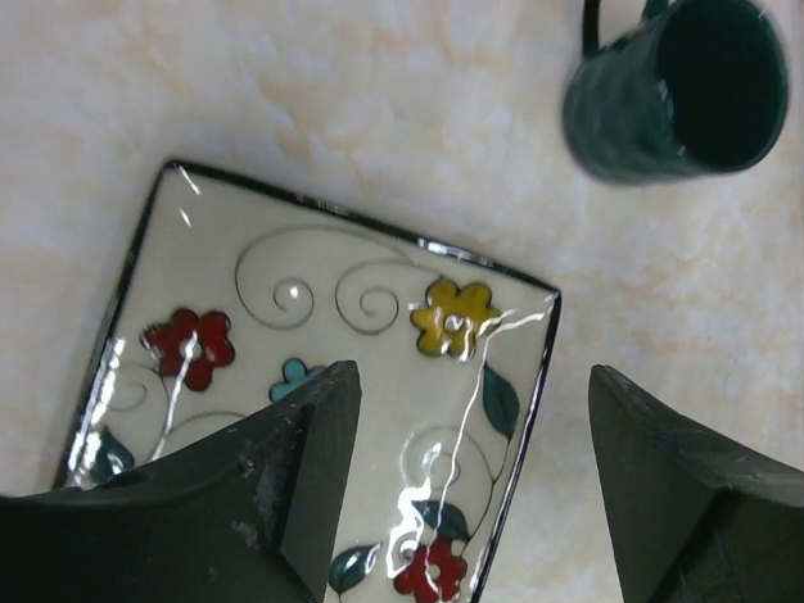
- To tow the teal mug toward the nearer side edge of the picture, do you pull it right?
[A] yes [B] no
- [A] yes
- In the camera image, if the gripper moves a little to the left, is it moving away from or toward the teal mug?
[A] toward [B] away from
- [B] away from
